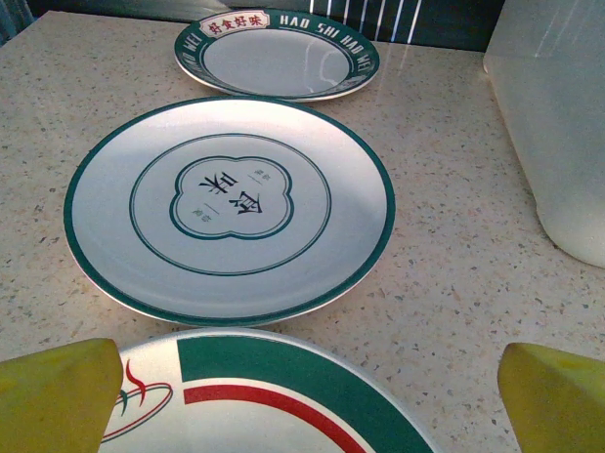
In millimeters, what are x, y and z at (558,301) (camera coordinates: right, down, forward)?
(138, 40, 202)

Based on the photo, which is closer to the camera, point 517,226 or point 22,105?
point 517,226

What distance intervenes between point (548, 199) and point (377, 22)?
0.276 metres

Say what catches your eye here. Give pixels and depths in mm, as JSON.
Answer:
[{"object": "green-ringed plate", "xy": [230, 210], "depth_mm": 224}, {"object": "green-rimmed plate", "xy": [276, 57], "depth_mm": 354}, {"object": "bin wall", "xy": [567, 117], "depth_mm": 207}]

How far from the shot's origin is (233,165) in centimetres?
25.0

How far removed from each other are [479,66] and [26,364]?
0.437 m

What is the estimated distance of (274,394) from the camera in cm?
15.2

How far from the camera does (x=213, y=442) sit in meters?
0.146

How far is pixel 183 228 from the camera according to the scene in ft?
0.695

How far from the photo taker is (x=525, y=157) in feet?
0.850

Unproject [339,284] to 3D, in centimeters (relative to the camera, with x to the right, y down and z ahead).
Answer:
(1.8, 2.7, 18.0)

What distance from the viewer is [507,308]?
197 millimetres

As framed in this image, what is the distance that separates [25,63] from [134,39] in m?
0.096

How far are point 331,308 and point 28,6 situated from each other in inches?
17.97

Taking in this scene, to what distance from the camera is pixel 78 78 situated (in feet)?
1.021

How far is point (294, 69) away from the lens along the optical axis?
0.342 metres

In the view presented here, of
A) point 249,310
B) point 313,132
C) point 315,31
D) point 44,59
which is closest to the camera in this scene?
point 249,310

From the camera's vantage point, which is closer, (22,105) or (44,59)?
(22,105)
